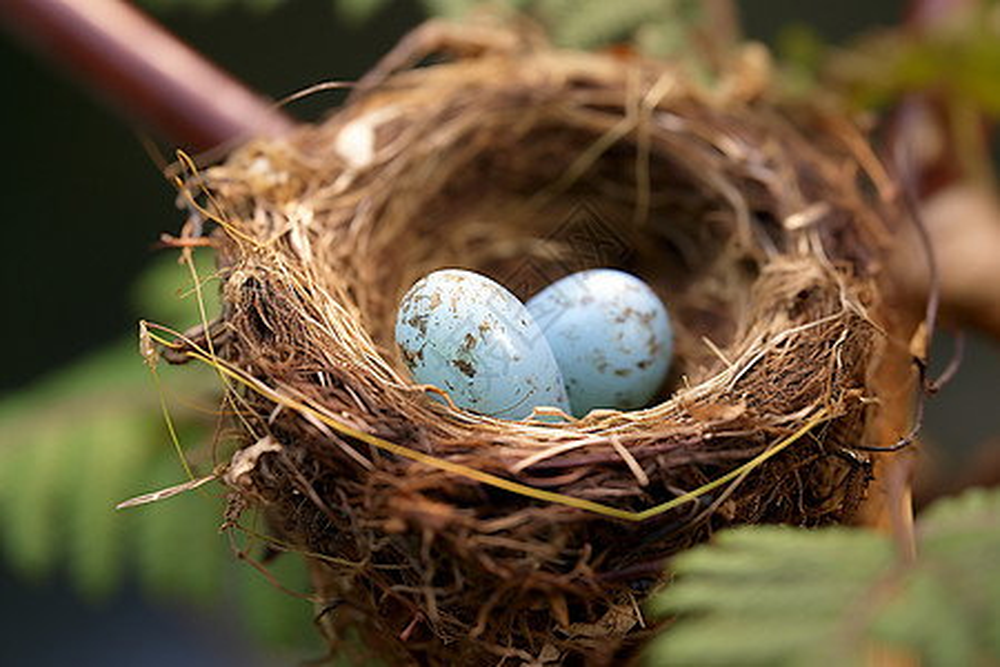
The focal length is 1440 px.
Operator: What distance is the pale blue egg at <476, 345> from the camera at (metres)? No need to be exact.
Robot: 0.19m.
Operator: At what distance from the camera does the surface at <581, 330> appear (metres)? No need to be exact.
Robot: 0.21m.
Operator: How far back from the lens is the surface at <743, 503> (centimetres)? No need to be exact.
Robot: 16cm.
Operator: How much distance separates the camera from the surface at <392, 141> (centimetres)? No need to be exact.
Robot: 22cm.
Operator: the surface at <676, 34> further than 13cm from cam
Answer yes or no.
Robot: Yes.
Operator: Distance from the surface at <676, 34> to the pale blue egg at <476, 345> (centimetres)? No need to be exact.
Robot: 8cm.
